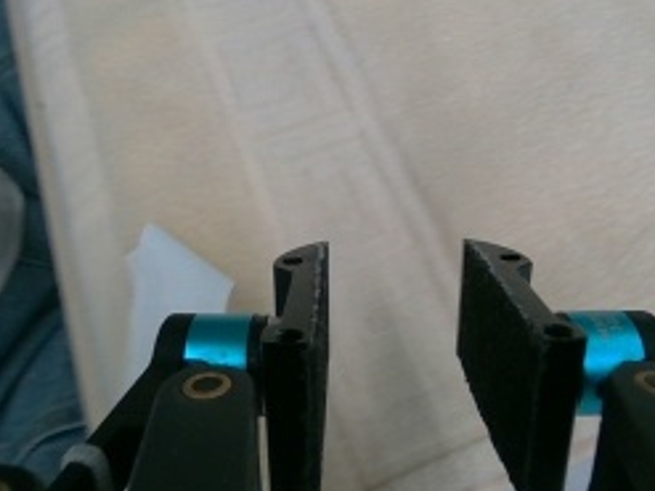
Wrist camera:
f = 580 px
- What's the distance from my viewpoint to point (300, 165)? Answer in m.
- 0.176 m.
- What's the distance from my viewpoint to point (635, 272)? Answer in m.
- 0.149 m.
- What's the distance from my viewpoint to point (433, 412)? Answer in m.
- 0.138 m.
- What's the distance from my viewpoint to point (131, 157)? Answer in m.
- 0.184 m.
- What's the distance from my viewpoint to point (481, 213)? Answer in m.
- 0.162 m.
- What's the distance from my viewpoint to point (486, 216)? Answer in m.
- 0.161 m.
